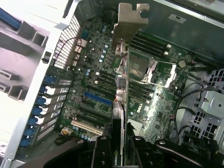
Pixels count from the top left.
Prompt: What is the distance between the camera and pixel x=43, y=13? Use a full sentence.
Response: In this image, the depth of pixel x=43, y=13 is roughly 0.389 meters.

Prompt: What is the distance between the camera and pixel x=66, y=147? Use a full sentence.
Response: In this image, the depth of pixel x=66, y=147 is roughly 0.092 meters.

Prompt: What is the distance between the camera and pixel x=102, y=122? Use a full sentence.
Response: In this image, the depth of pixel x=102, y=122 is roughly 0.366 meters.

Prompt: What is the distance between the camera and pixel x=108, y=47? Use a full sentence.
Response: In this image, the depth of pixel x=108, y=47 is roughly 0.366 meters.

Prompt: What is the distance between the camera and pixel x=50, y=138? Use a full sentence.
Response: In this image, the depth of pixel x=50, y=138 is roughly 0.323 meters.

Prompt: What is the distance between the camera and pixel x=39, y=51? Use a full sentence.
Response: In this image, the depth of pixel x=39, y=51 is roughly 0.383 meters.

